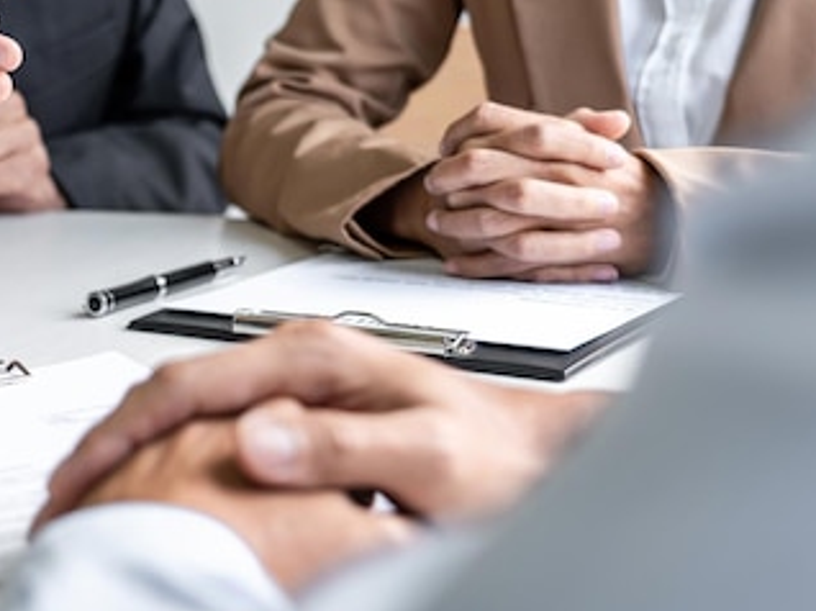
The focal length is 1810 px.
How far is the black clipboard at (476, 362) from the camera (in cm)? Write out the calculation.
Edge pixels: (127, 329), (637, 335)
Real span ≈ 29.7 cm
Span in the image = √((637 - 127)² + (335 - 329)²) = 510 px
Distance = focal length · real span / span in the image = 1810 · 29.7 / 510 = 105.4 cm
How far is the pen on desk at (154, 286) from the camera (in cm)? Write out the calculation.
Edge pixels: (83, 308), (244, 260)
Real span ≈ 11.6 cm
Span in the image = √((244 - 83)² + (308 - 260)²) = 168 px
Distance = focal length · real span / span in the image = 1810 · 11.6 / 168 = 125.0 cm
